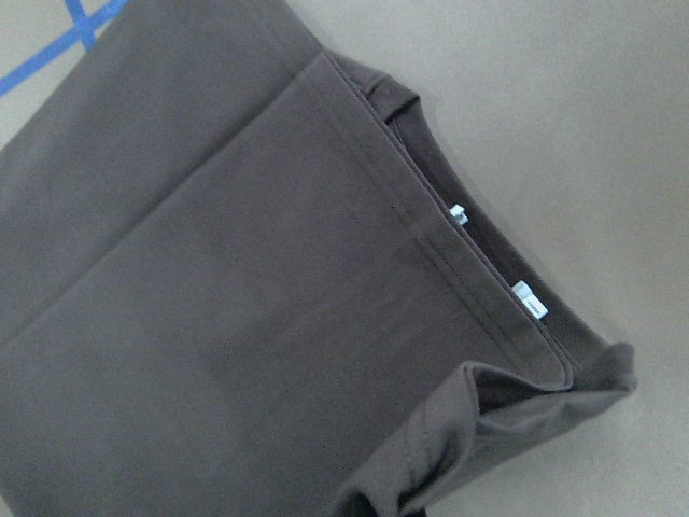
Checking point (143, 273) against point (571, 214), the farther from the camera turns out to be point (143, 273).
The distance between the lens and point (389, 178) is 0.26 metres.
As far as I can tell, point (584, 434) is 0.24 metres from the camera.
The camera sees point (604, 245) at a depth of 0.24 metres.
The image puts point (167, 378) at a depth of 0.30 metres.
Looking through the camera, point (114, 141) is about 0.30 metres away.
